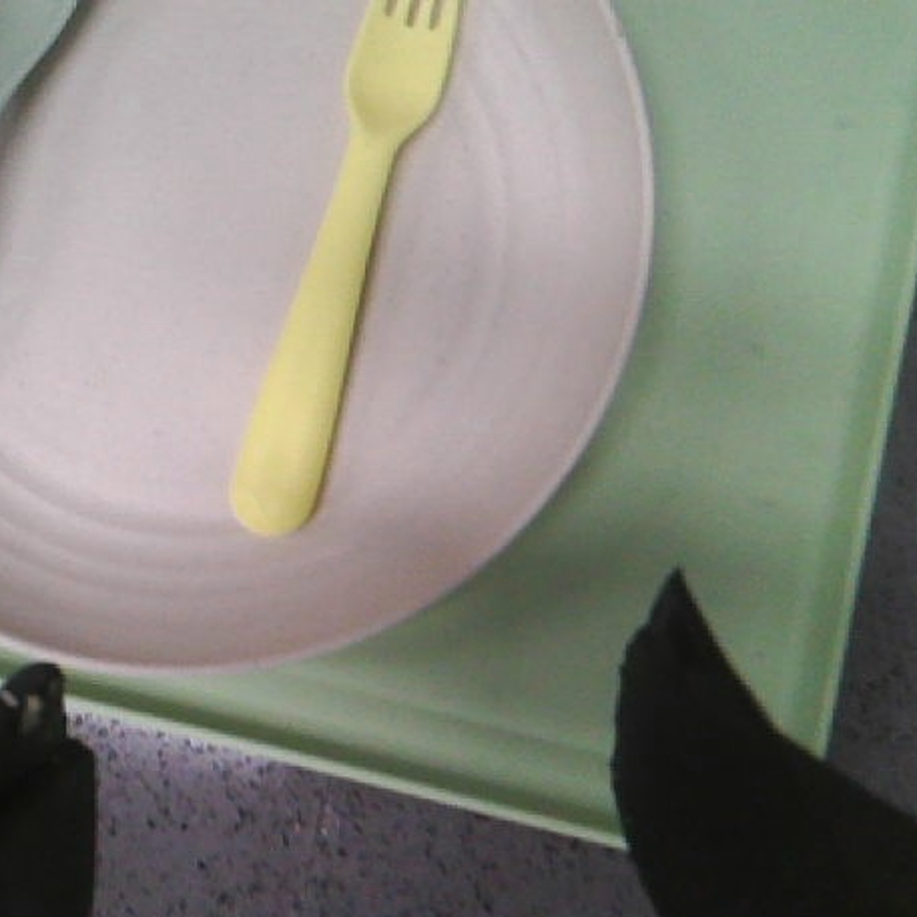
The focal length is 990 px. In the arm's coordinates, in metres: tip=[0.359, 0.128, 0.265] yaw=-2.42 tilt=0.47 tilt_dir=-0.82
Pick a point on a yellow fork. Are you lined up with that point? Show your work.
Yellow fork: at (402, 55)
Going straight down, the gripper lands at: (356, 651)
Gap right in the image ≈ 0.016 m
Gap up in the image ≈ 0.155 m
Image right, in the arm's axes = (cos(yaw), sin(yaw)) = (cos(-2.42), sin(-2.42)) = (-0.751, -0.661)
Image up, in the arm's axes = (-sin(yaw), cos(yaw)) = (0.661, -0.751)
Move = gap right · image right + gap up · image up = 0.016 · (-0.751, -0.661) + 0.155 · (0.661, -0.751) = (0.090, -0.127) m
Target = tip + move = (0.359, 0.128) + (0.090, -0.127) = (0.449, 0.001) m
Length of the move = √(0.090² + (-0.127)²) = 0.156 m
Lined up (within 0.02 m)? 0.156 ≥ 0.02, so no
